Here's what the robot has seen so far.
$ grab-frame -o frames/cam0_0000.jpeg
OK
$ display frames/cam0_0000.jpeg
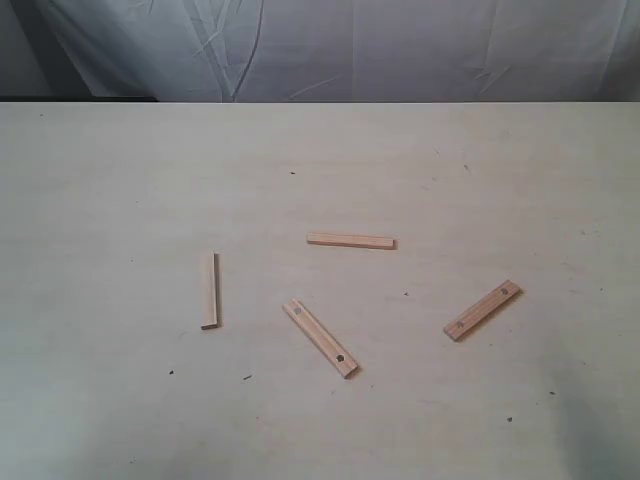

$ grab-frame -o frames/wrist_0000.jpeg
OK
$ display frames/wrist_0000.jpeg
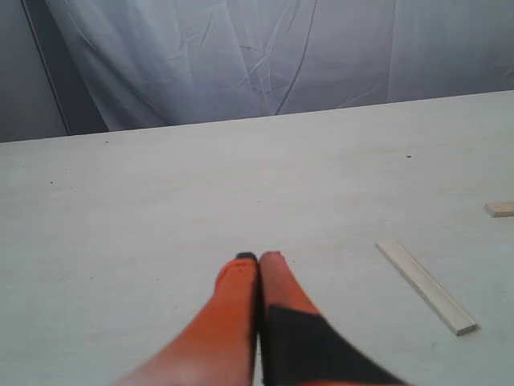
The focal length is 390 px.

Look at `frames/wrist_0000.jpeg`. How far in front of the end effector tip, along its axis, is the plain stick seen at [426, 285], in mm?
188 millimetres.

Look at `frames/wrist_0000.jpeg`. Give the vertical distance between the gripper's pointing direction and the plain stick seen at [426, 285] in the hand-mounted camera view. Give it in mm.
137 millimetres down.

